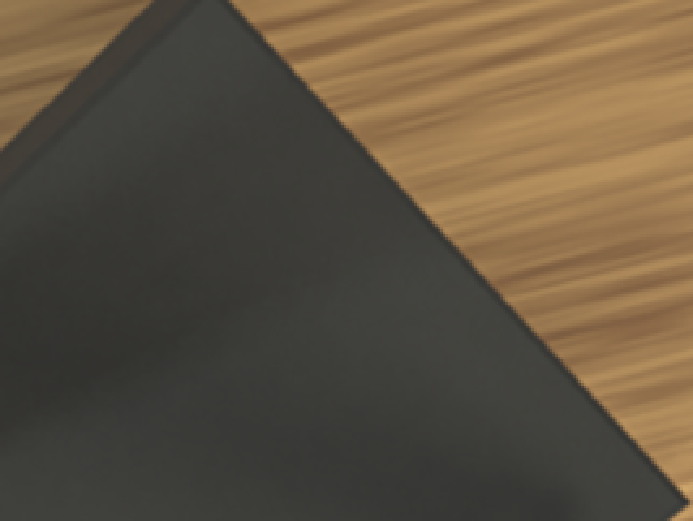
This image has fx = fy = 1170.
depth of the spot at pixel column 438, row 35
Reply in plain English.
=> The spot at pixel column 438, row 35 has a depth from the camera of 0.136 m.
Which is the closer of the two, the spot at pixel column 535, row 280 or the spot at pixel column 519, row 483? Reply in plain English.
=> Comparing the spot at pixel column 535, row 280 and the spot at pixel column 519, row 483, the smaller distance from the camera belongs to the spot at pixel column 519, row 483.
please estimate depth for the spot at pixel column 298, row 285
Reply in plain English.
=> Seen from the camera, the spot at pixel column 298, row 285 lies at a depth of 0.108 m.
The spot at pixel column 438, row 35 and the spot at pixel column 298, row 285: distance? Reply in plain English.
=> The spot at pixel column 298, row 285 lies at a distance from the spot at pixel column 438, row 35 of about 0.043 m.
